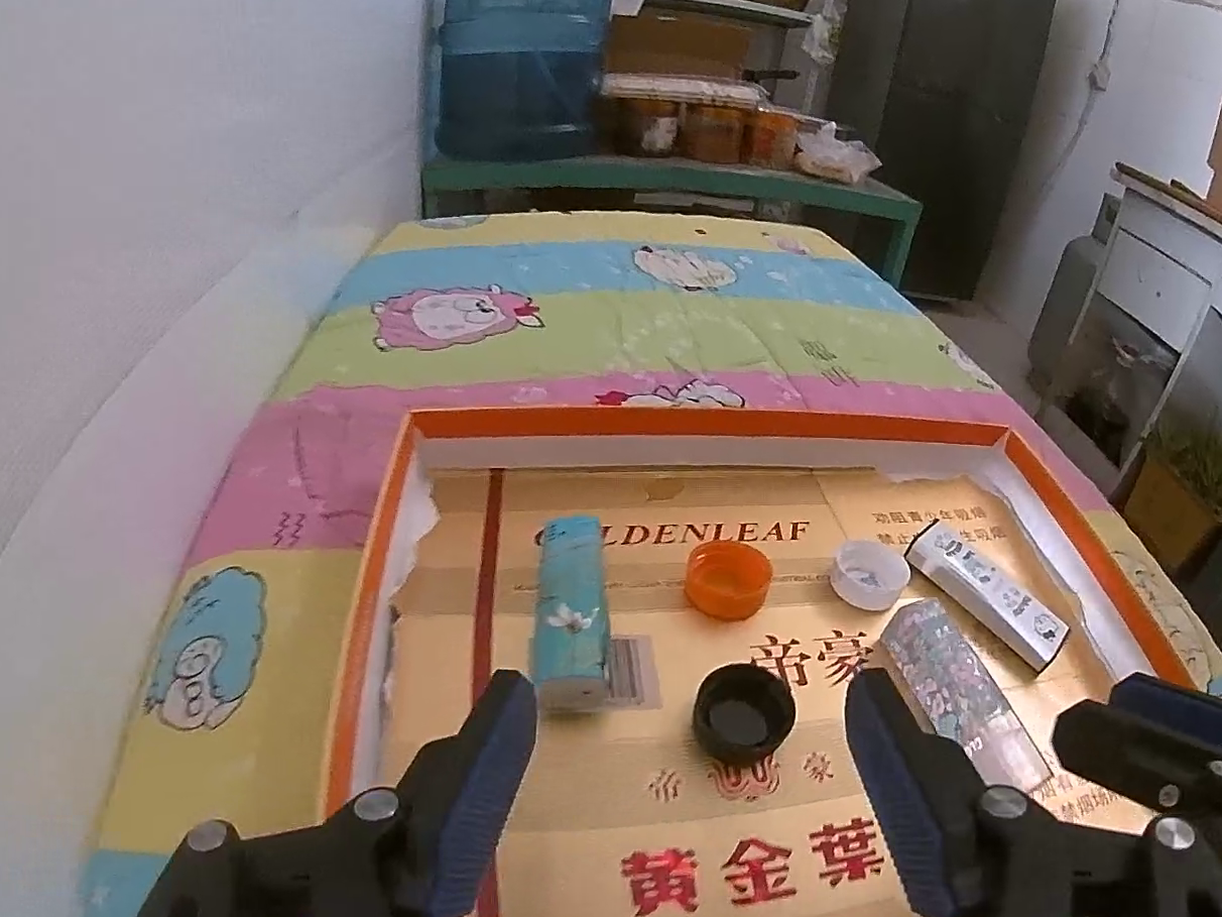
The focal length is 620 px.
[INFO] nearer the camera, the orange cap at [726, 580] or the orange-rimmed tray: orange cap
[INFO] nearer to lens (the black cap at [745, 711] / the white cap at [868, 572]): black cap
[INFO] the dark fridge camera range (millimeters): 1505
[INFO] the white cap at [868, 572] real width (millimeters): 31
